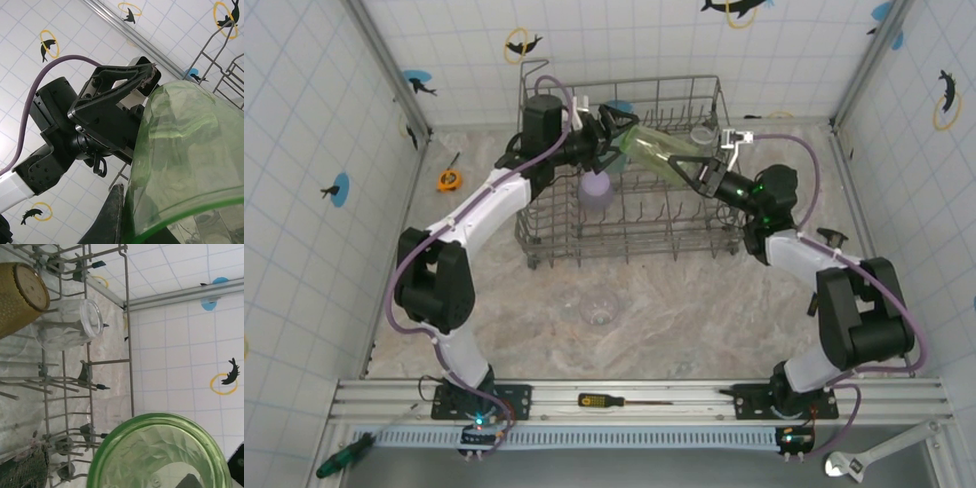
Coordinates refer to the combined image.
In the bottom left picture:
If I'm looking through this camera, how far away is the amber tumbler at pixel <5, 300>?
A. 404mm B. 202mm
B.
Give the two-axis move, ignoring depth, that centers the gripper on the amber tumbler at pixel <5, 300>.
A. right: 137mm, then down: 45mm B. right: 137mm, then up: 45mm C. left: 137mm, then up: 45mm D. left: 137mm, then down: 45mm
C.
